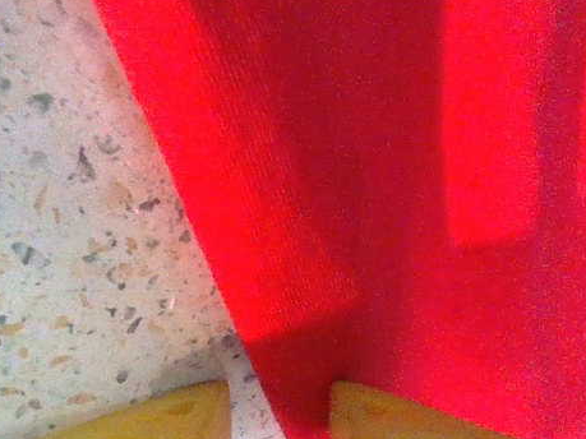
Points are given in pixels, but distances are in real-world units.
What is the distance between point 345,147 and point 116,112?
1.33 inches

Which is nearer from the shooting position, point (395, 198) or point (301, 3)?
point (301, 3)

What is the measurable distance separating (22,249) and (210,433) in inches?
1.45

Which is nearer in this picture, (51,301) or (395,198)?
(51,301)

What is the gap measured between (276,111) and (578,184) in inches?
3.14

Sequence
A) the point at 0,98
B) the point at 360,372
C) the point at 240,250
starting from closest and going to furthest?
the point at 0,98
the point at 240,250
the point at 360,372

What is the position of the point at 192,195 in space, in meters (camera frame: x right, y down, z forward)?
(-0.014, -0.003, 0.069)

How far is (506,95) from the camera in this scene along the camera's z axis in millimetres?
90

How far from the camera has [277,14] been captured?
0.206 ft

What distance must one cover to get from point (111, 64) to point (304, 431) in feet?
0.243

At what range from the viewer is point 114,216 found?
2.58 inches

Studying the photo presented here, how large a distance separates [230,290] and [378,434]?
0.099 feet

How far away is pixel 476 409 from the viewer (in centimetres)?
12.1

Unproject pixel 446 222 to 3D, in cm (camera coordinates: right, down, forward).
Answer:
(2.9, 0.1, 9.7)

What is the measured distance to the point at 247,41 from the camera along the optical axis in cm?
6.2

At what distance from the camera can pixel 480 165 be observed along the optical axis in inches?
3.72

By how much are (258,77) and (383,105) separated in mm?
24

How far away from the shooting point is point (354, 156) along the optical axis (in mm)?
78

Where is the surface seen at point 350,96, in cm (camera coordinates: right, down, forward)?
(0.8, -1.8, 7.4)

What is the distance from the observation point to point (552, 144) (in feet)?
0.334

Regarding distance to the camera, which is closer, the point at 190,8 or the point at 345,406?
the point at 190,8

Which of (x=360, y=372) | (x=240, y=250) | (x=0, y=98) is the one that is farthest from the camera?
(x=360, y=372)

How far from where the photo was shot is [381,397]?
8.1 centimetres
